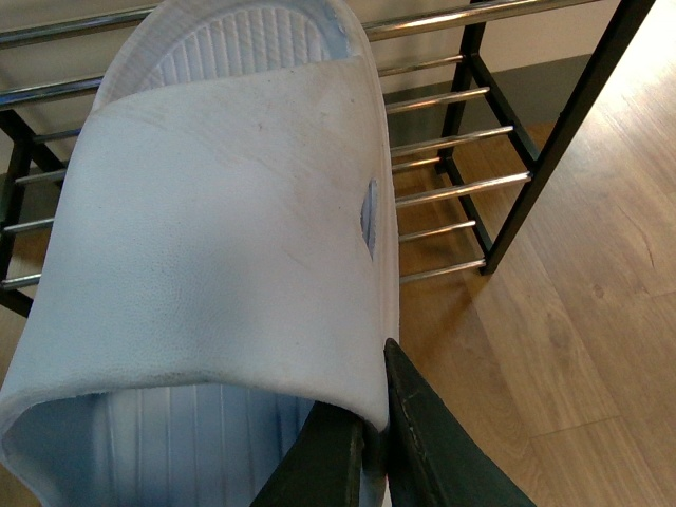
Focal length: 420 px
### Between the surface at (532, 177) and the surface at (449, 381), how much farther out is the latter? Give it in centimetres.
Roughly 6.8 cm.

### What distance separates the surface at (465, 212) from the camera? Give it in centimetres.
Roughly 59.3 cm.

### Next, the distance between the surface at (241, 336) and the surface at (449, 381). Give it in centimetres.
Roughly 46.9 cm.

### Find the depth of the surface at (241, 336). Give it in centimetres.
Roughly 6.6 cm.

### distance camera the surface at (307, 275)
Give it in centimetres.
Roughly 7.4 cm.

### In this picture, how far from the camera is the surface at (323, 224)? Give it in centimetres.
Roughly 8.2 cm.

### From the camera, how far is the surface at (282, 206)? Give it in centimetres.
Roughly 7.9 cm.

